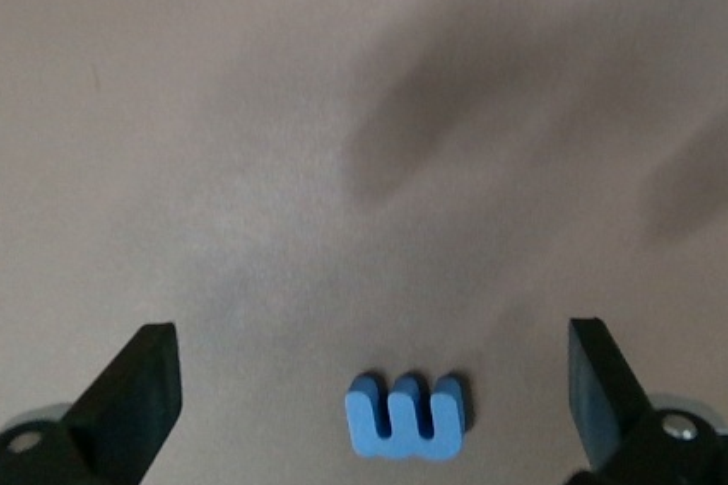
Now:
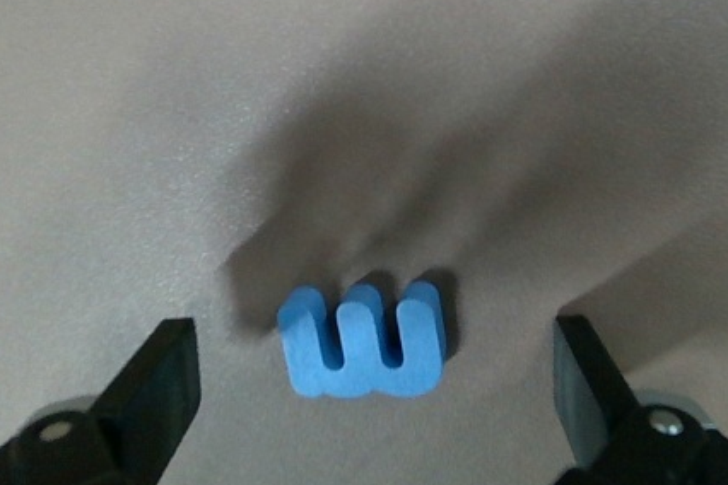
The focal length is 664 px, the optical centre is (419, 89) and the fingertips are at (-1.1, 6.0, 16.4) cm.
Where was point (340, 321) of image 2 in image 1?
[390, 404]
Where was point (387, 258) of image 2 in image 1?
[424, 359]
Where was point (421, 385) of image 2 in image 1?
[446, 452]
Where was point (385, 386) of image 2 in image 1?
[420, 452]
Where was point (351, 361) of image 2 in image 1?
[396, 433]
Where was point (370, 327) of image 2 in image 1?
[411, 409]
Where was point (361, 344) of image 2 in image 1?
[404, 421]
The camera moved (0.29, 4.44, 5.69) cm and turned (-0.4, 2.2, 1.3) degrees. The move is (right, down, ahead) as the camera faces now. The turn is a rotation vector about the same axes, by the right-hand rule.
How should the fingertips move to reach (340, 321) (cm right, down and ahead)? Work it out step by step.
Same point in image 1: (390, 404)
Lens distortion: small
Corrected for the turn = (390, 404) rotated by (0.4, -2.2, -1.3) degrees = (372, 400)
Disparity in y = 400 − 321 = 79 px
Pixels from centre = 400 − 89 = 311 px
Depth = (focal length × move down − pixels from centre × move ahead) ÷ disparity = (664 × 4.44 − 311 × 5.69) ÷ 79 = (2948.16 − 1769.59) ÷ 79 = 1178.57 ÷ 79 = 14.9 cm
Right of the camera = (x − centre x) × depth ÷ focal length = (340 − 419) × 14.9 ÷ 664 = -1.8 cm
Down from the camera = (y − centre y) × depth ÷ focal length = (321 − 89) × 14.9 ÷ 664 = 5.2 cm
From the fingertips = (right, down, depth) − fingertips = (-1.8, 5.2, 14.9) − (-1.1, 6.0, 16.4) = (-0.7, -0.8, -1.5) cm
Would closing now pinch that exact spot? yes
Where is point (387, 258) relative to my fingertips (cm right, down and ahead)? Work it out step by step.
Same point in image 1: (424, 359)
Lens distortion: small
Corrected for the turn = (424, 359) rotated by (0.4, -2.2, -1.3) degrees = (405, 354)
Disparity in y = 354 − 258 = 96 px
Pixels from centre = 354 − 89 = 265 px
Depth = (focal length × move down − pixels from centre × move ahead) ÷ disparity = (664 × 4.44 − 265 × 5.69) ÷ 96 = (2948.16 − 1507.85) ÷ 96 = 1440.31 ÷ 96 = 15.0 cm
Right of the camera = (x − centre x) × depth ÷ focal length = (387 − 419) × 15.0 ÷ 664 = -0.7 cm
Down from the camera = (y − centre y) × depth ÷ focal length = (258 − 89) × 15.0 ÷ 664 = 3.8 cm
From the fingertips = (right, down, depth) − fingertips = (-0.7, 3.8, 15.0) − (-1.1, 6.0, 16.4) = (0.4, -2.2, -1.4) cm
Would closing now pinch that exact spot? no
